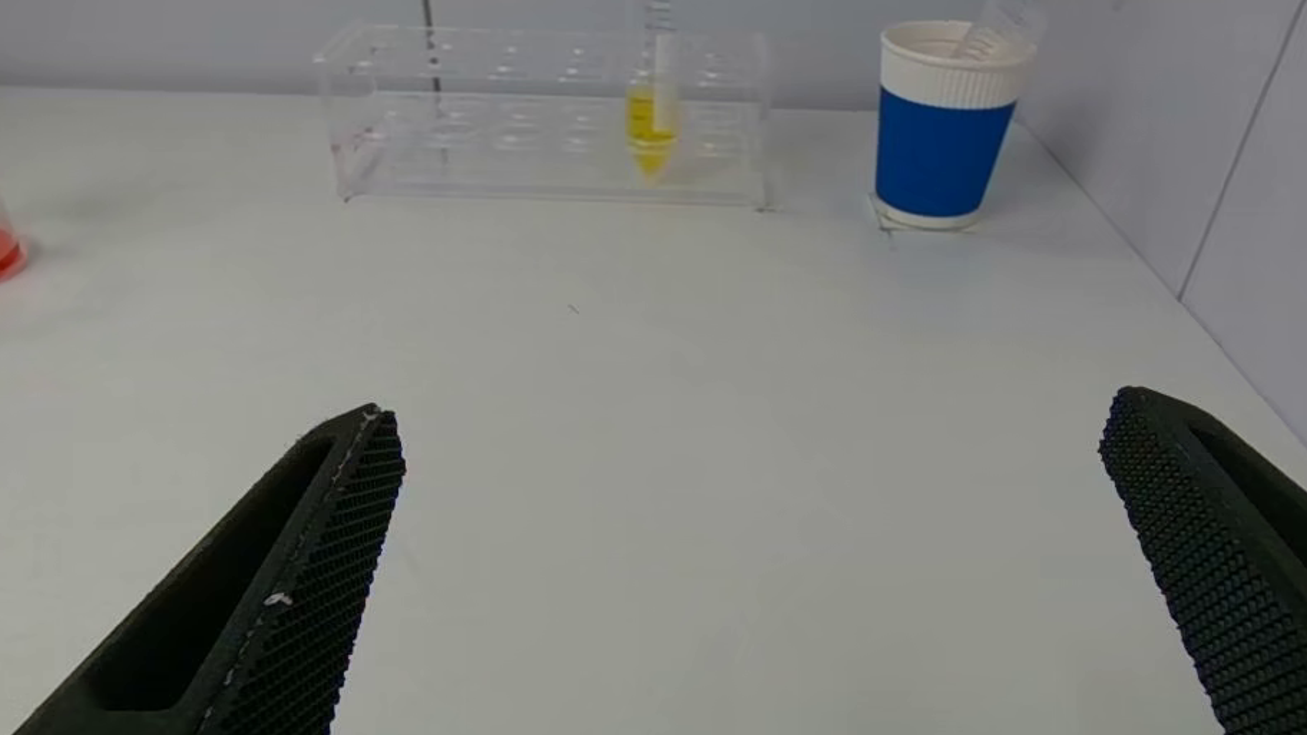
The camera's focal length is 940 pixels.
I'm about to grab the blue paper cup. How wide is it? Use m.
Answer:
0.063 m
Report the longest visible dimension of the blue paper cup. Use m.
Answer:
0.111 m
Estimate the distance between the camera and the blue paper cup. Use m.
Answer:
0.453 m
